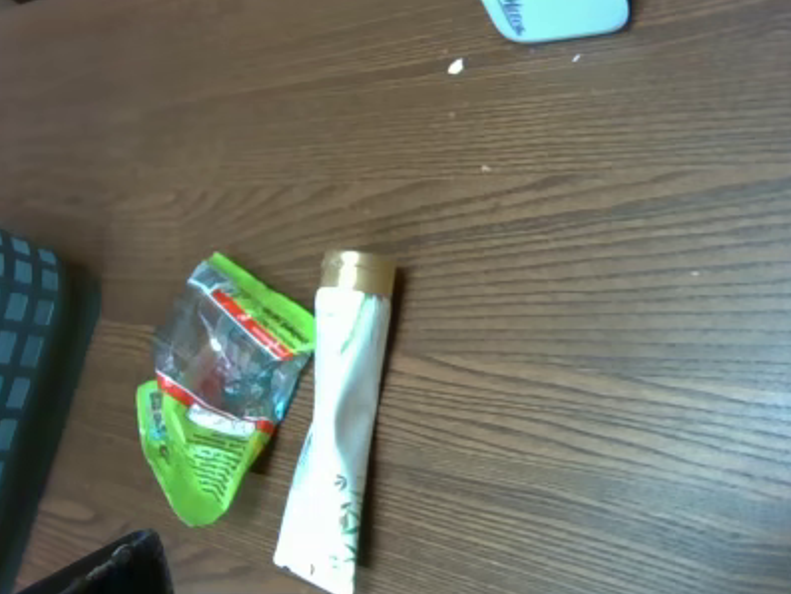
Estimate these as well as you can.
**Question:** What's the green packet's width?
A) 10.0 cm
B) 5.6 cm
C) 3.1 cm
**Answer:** A) 10.0 cm

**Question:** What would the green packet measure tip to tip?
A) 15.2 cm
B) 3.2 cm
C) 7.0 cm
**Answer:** A) 15.2 cm

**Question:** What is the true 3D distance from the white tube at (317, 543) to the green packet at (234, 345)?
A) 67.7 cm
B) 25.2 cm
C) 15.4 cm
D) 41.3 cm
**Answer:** C) 15.4 cm

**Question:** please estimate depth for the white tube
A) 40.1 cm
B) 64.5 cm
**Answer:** A) 40.1 cm

